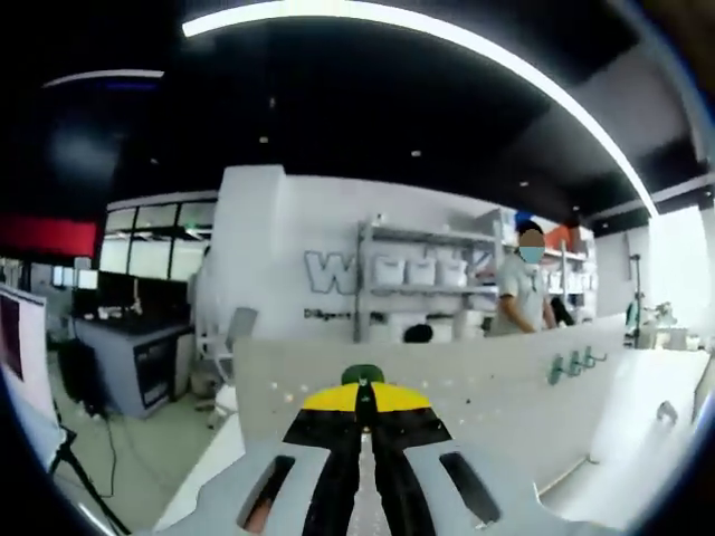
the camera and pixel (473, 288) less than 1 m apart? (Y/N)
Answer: N
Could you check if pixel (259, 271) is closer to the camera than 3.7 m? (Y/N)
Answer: Y
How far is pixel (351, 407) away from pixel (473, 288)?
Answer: 2.53 m
